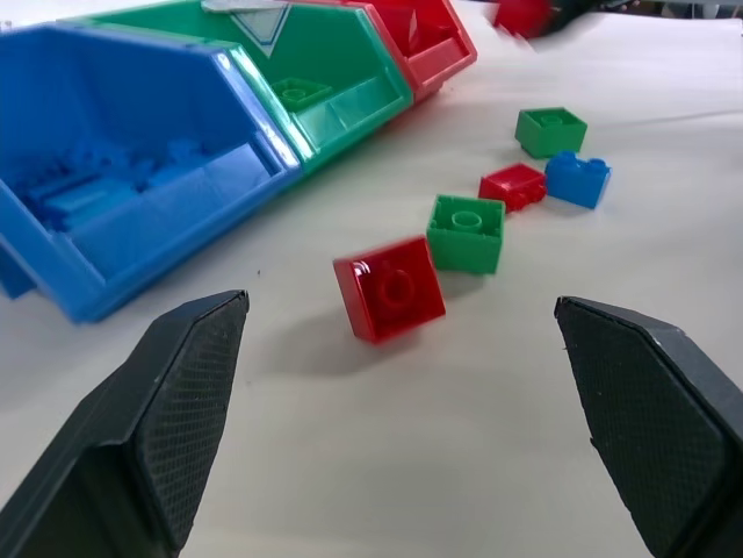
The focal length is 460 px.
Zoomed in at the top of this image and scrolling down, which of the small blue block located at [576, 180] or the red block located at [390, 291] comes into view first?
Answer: The small blue block
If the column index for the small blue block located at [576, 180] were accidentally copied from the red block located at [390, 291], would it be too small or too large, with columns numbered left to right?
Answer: Too small
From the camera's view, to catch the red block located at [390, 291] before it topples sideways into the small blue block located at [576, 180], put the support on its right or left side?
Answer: Right
